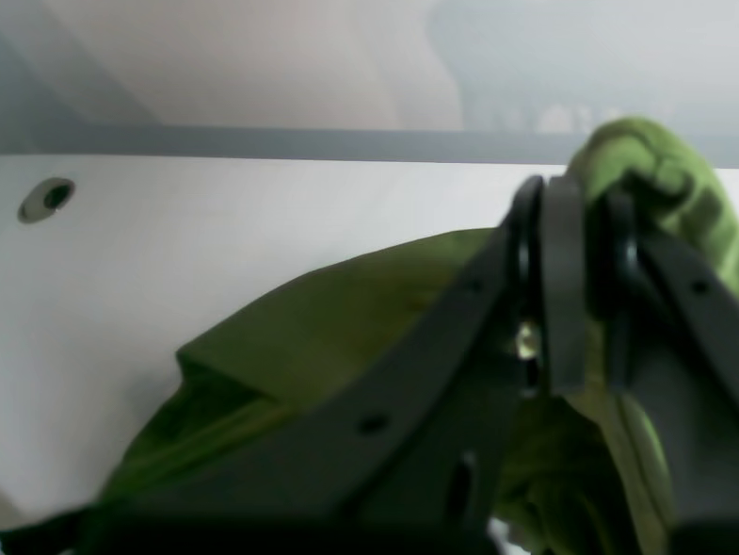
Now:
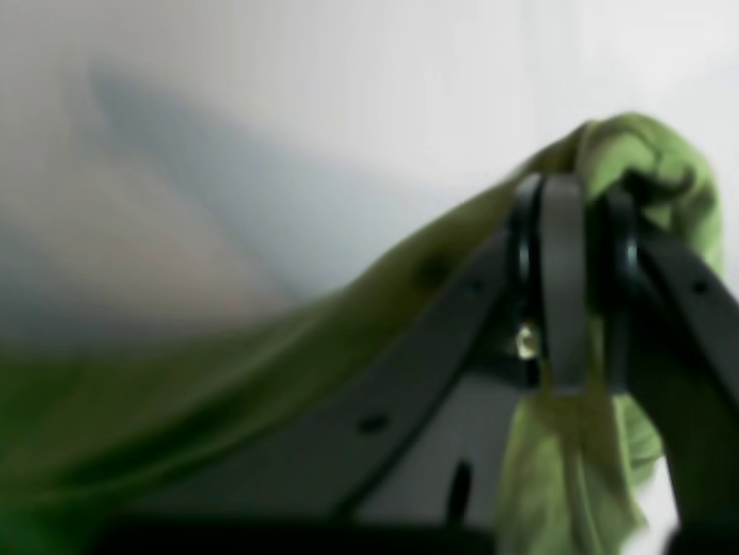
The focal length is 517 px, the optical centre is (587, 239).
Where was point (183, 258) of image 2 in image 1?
[201, 55]
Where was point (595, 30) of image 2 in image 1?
out of view
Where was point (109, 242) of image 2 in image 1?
[122, 30]
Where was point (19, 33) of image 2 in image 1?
out of view
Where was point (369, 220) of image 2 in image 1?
[404, 14]
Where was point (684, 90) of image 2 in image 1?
out of view
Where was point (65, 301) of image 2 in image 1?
[81, 106]
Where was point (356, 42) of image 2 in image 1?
out of view
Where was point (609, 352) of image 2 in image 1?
on the gripper
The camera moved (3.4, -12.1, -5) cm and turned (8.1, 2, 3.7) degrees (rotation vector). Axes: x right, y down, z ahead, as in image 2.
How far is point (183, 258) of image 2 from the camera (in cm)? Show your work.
Match in image 1: (201, 55)
Lens distortion: small
With the camera's turn undone = (201, 55) rotated by (-8.1, -2, -3.7) degrees = (178, 155)
Shift in y = 155 − 258 = -103 px
Pixels from centre = 155 − 239 = -84 px
Depth = (focal length × move down − pixels from centre × move ahead) / shift = (517 × (-12.1) − (-84) × (-5)) / (-103) = (-6255.7 − 420) / (-103) = -6675.7 / (-103) = 64.8 cm
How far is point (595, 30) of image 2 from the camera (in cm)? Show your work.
Match in image 1: out of view, so can't triangulate
Estimated depth ≈ 46.4 cm
